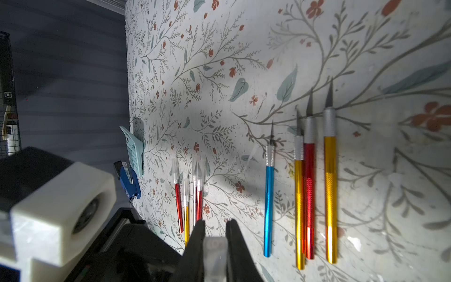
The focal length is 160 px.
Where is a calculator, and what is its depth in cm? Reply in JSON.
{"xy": [134, 146], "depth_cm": 48.3}
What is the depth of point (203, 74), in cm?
24.8
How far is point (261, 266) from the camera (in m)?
0.18
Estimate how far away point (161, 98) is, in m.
0.37
